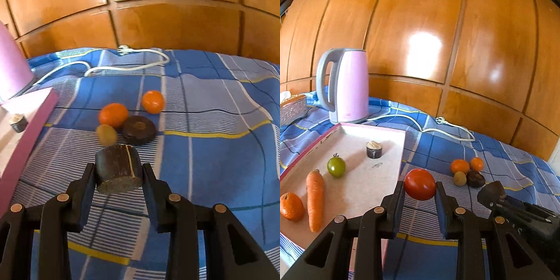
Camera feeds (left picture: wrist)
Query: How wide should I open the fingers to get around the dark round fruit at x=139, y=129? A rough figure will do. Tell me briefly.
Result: The dark round fruit at x=139, y=129 is roughly 4 cm across.
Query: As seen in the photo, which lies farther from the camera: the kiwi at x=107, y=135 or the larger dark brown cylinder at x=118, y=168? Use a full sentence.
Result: Between the larger dark brown cylinder at x=118, y=168 and the kiwi at x=107, y=135, the one that lies farther from the camera is the kiwi.
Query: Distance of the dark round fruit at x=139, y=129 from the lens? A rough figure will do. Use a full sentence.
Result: Along the camera's viewing axis, the dark round fruit at x=139, y=129 is 19 cm out.
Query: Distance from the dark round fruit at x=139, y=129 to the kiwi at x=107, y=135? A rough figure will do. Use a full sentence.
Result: In the real scene, the kiwi at x=107, y=135 and the dark round fruit at x=139, y=129 are separated by 4 cm, point to point.
